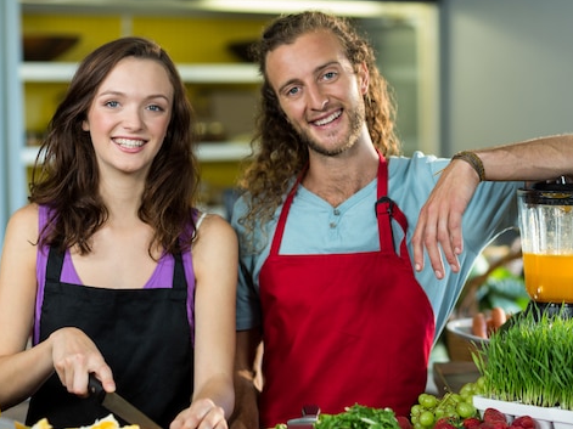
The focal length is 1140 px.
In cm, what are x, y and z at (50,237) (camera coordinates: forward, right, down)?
(249, -51, 5)

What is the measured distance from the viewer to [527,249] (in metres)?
2.25

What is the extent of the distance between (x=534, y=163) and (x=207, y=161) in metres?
4.02

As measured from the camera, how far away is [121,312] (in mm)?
2469

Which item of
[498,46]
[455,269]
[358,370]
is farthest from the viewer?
[498,46]

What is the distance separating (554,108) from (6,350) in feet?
13.2

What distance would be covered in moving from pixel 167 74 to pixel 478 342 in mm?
920

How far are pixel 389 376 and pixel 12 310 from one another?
0.85 m

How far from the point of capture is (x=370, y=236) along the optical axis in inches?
105

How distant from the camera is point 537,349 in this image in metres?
1.94

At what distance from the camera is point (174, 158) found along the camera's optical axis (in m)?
2.66

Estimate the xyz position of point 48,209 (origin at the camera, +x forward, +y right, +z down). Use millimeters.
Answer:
(2568, -535, -11)

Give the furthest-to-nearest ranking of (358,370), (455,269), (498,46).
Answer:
(498,46)
(358,370)
(455,269)

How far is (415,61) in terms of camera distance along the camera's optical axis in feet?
20.8

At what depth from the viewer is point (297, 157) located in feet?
9.43

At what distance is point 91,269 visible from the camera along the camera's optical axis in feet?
8.23

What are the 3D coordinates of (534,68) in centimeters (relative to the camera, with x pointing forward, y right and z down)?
(594, 129, -76)

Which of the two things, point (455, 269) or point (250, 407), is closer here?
point (455, 269)

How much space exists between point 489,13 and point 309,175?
11.9 feet

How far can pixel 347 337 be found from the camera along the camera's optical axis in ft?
8.51

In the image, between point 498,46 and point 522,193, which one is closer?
point 522,193

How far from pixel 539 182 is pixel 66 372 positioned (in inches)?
39.4
